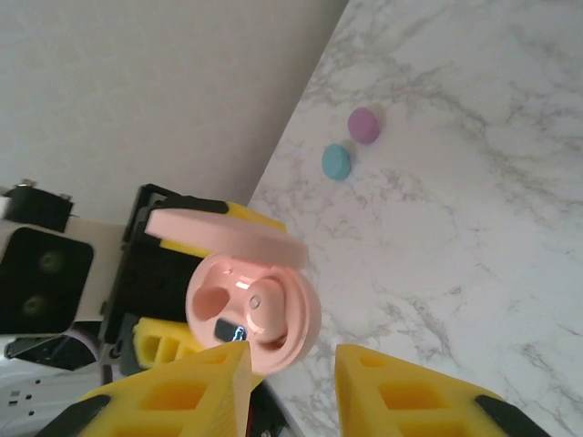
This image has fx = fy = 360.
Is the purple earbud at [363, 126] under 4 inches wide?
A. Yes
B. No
A
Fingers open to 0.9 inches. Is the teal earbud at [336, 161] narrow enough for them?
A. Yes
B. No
B
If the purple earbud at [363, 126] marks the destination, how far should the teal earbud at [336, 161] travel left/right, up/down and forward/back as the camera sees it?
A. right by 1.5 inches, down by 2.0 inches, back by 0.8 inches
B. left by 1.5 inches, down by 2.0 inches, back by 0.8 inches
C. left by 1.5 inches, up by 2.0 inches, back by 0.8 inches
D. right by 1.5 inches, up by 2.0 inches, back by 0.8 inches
D
